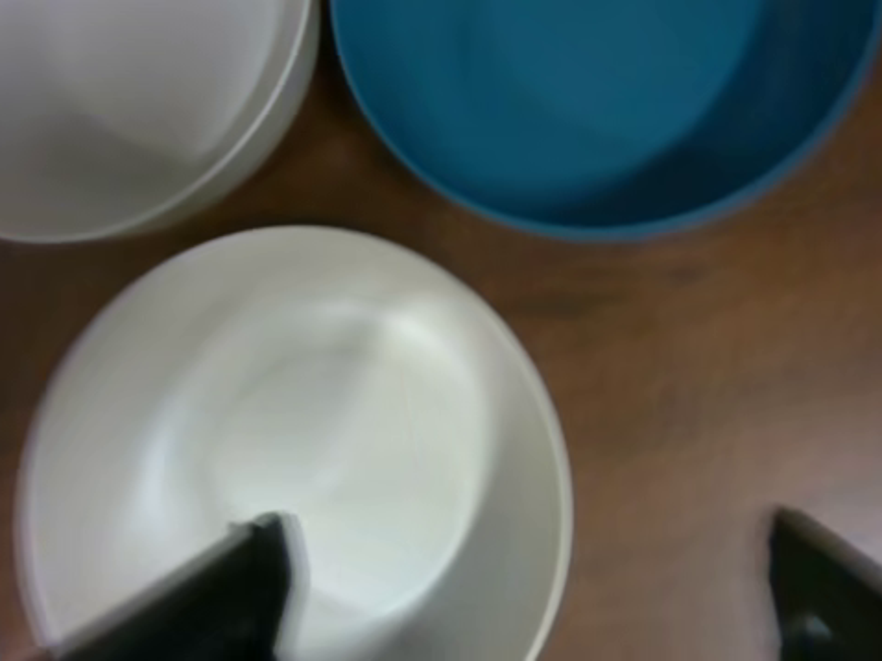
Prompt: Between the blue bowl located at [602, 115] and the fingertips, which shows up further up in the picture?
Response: The blue bowl located at [602, 115]

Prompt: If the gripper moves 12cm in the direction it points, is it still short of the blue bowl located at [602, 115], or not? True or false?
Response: True

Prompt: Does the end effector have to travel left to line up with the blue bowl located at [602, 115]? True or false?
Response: False

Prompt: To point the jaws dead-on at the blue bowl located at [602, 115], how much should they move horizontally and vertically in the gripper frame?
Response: Right: 3.8cm / up: 4.6cm

